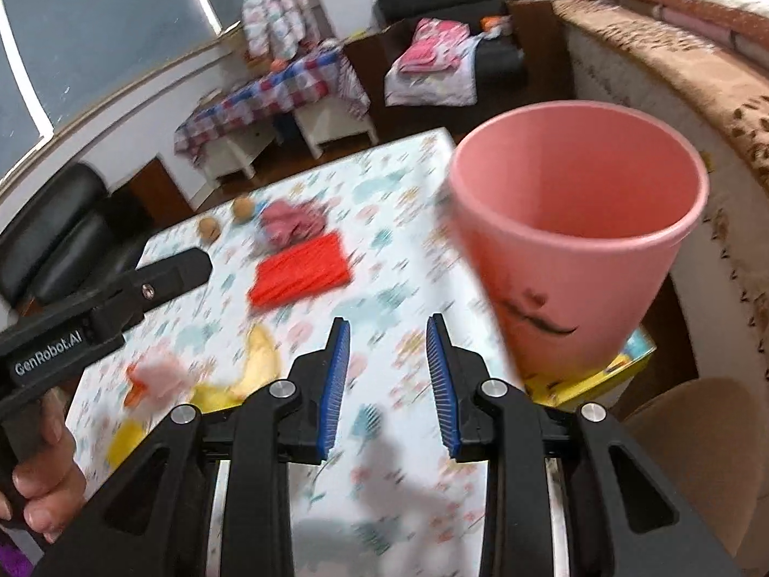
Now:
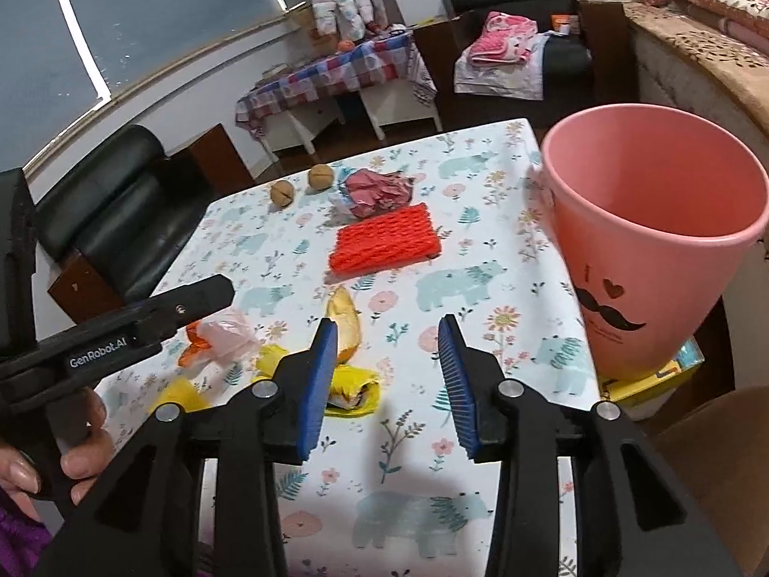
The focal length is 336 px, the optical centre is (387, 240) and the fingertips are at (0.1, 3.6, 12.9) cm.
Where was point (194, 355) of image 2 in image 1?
[137, 397]
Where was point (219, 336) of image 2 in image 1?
[155, 379]
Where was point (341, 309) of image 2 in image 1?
[259, 345]
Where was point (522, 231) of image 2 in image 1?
[433, 250]
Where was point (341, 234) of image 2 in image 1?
[260, 268]
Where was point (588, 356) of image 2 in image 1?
[509, 369]
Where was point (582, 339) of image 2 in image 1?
[499, 354]
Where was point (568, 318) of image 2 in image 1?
[481, 335]
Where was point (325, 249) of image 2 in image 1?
[247, 283]
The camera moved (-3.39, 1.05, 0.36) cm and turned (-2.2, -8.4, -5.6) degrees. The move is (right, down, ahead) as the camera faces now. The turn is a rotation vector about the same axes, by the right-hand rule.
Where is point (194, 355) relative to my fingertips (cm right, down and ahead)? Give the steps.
In image 1: (137, 397)
Lens distortion: too large to triangulate
Depth ~ 23.8 cm
Right of the camera ~ -16.3 cm
Down from the camera ~ 9.7 cm
From the fingertips = (right, down, depth) - fingertips = (-16.3, 9.7, 23.8) - (0.1, 3.6, 12.9) = (-16.4, 6.1, 10.9) cm
Would the fingertips close on that exact spot? no
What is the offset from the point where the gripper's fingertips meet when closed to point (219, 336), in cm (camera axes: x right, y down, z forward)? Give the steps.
In image 1: (155, 379)
Lens distortion: too large to triangulate
Depth ~ 23.8 cm
Right of the camera ~ -13.5 cm
Down from the camera ~ 7.8 cm
From the fingertips = (right, down, depth) - fingertips = (-13.5, 7.8, 23.8) - (0.1, 3.6, 12.9) = (-13.6, 4.2, 10.9) cm
Would the fingertips close on that exact spot? no
